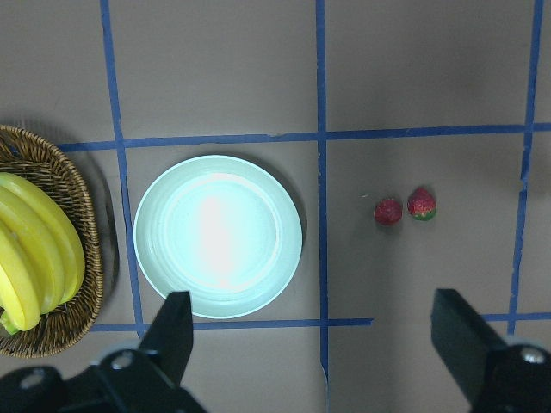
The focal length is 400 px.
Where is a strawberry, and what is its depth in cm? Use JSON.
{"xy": [422, 204], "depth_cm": 45.5}
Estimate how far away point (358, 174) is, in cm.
47.7
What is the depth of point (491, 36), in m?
0.444
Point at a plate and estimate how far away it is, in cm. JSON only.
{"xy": [219, 232], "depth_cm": 48.6}
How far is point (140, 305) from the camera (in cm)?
51.5
